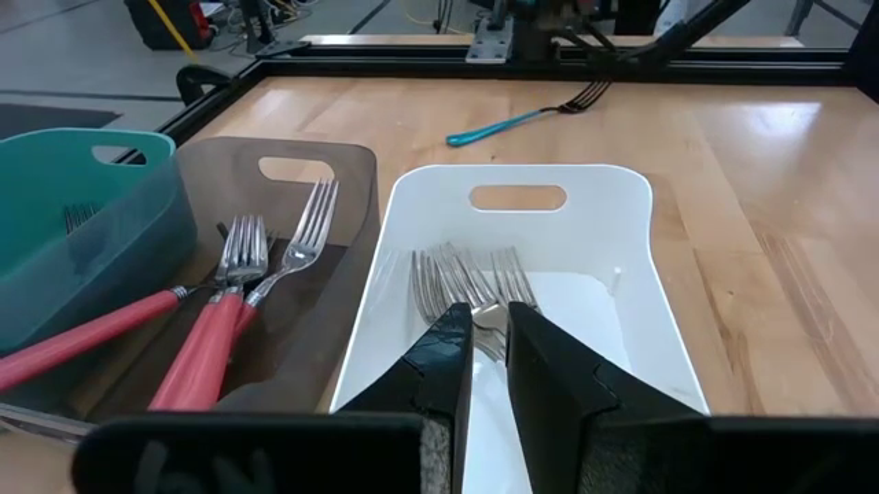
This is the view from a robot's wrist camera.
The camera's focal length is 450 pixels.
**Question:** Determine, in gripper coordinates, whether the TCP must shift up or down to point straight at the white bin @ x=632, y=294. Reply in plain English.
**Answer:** Move down.

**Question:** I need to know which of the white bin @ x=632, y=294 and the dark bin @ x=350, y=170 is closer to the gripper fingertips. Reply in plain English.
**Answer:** The white bin.

